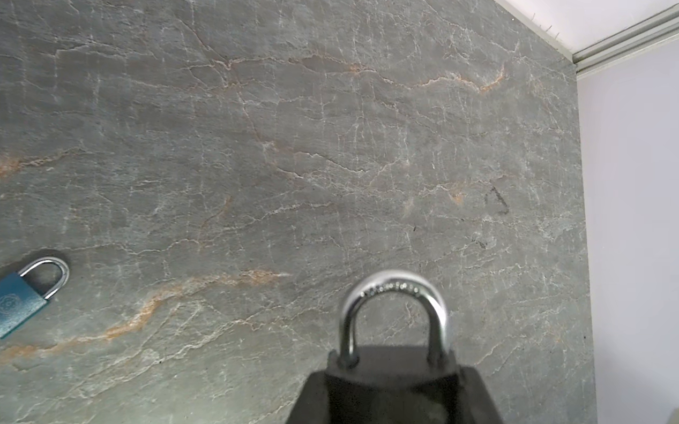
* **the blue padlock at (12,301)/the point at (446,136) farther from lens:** The point at (446,136).
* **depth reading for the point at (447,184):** 41.1 cm.
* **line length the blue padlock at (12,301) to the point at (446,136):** 38.5 cm.
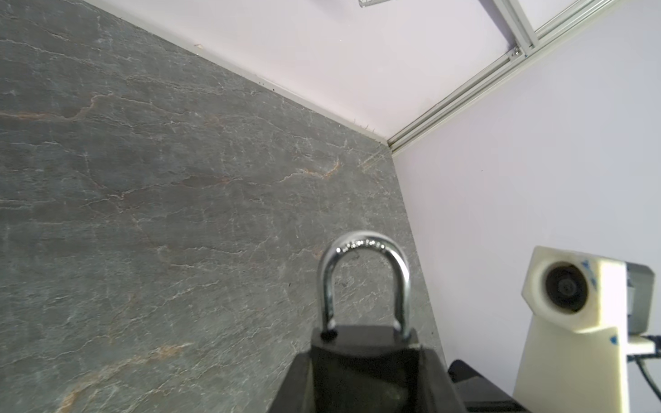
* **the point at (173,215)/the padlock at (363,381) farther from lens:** The point at (173,215).
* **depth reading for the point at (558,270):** 13.4 cm.
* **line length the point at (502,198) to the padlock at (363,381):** 66.4 cm.
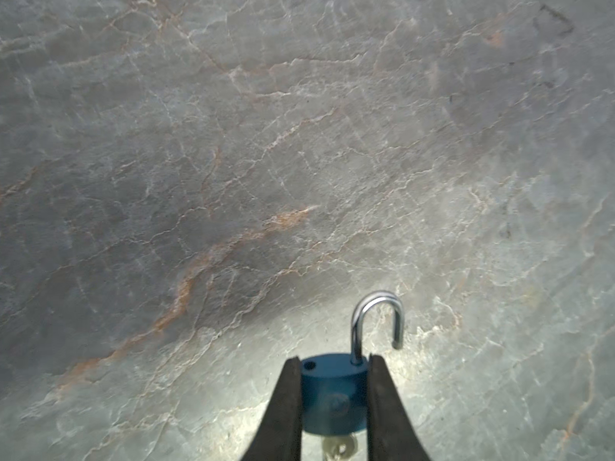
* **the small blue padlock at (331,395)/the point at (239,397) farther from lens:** The point at (239,397).
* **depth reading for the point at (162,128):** 17.5 cm.
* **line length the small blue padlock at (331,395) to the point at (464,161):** 20.0 cm.
